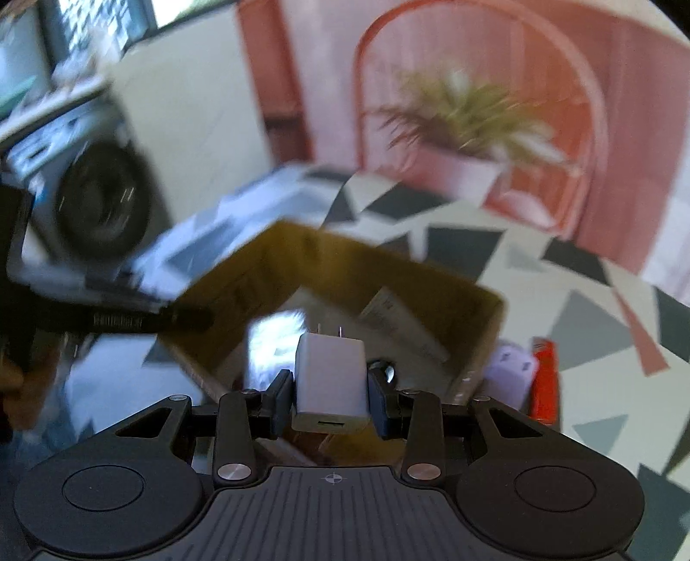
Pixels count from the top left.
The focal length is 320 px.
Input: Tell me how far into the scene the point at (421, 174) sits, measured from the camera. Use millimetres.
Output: 514
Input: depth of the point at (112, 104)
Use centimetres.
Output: 98.0
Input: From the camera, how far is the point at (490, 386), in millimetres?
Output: 229
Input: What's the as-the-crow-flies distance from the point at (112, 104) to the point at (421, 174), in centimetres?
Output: 137.0
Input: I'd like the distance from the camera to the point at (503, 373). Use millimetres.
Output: 234
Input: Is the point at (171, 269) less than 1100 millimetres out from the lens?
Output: Yes.
